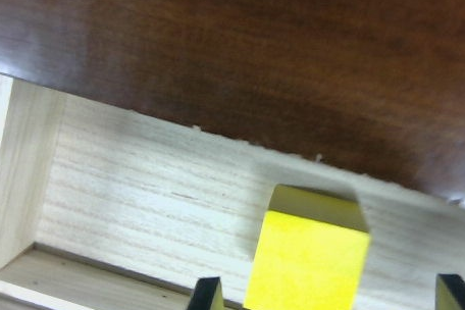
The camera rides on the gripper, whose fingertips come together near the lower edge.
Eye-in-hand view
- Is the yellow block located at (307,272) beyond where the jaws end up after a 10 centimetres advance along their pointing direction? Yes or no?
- no
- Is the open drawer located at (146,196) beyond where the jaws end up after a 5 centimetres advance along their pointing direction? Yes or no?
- yes
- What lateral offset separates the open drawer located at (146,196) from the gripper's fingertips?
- 9.4 centimetres left to line up with the open drawer located at (146,196).
